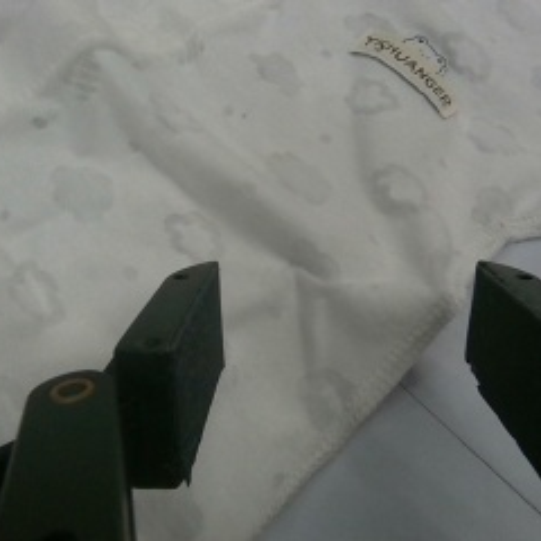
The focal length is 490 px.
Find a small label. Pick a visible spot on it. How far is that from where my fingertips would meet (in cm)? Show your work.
Where the fingertips would meet: at (339, 298), depth ≈ 11.2 cm
Small label: at (404, 57), depth ≈ 16.1 cm
Forward = object depth - fingertip depth = 16.1 - 11.2 = 4.9 cm
Right of the fingertips ≈ 2.5 cm
Down from the fingertips ≈ -7.6 cm
Total distance = √(forward² + right² + down²) = √(4.9² + 2.5² + (-7.6)²) = 9.4 cm
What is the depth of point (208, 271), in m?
0.09
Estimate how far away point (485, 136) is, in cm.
15.3
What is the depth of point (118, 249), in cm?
12.5
